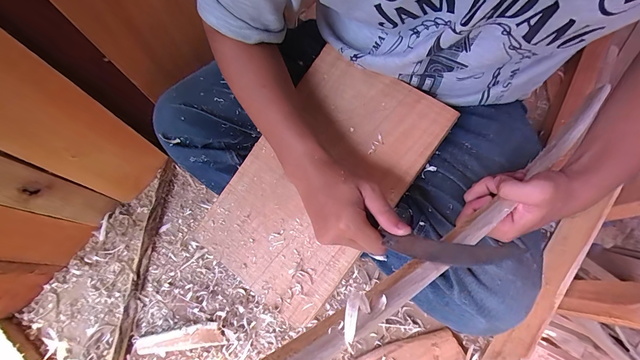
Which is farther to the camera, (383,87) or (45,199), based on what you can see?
(45,199)

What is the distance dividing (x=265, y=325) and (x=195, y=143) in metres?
0.32

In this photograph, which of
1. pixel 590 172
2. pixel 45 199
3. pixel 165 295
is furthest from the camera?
pixel 165 295

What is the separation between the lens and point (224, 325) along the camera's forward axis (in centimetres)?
50.9

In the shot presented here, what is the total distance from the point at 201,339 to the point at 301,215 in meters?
0.29

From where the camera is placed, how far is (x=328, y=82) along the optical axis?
0.42 meters

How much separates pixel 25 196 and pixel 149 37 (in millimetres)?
277

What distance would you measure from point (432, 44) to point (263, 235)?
290mm

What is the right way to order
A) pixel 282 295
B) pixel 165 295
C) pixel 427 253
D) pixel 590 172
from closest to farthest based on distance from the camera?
1. pixel 427 253
2. pixel 590 172
3. pixel 282 295
4. pixel 165 295

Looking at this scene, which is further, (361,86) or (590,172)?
(361,86)

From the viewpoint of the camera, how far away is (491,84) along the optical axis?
377mm

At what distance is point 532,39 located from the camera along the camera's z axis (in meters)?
0.25

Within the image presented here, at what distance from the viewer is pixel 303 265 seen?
0.38m

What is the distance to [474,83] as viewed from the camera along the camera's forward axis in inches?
14.75

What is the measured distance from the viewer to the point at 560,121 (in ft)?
1.89

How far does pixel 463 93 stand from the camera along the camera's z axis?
0.39 m

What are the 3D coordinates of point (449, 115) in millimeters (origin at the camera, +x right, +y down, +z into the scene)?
(156, -78, 374)

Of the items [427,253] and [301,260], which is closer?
[427,253]

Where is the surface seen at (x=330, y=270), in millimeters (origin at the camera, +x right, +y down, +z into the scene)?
(13, 110, 374)

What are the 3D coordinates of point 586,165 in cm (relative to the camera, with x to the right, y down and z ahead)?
(26.6, -1.4, 31.0)

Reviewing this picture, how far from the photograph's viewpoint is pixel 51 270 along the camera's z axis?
1.770 feet

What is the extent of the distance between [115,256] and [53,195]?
153 millimetres

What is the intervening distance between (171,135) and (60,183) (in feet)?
0.64
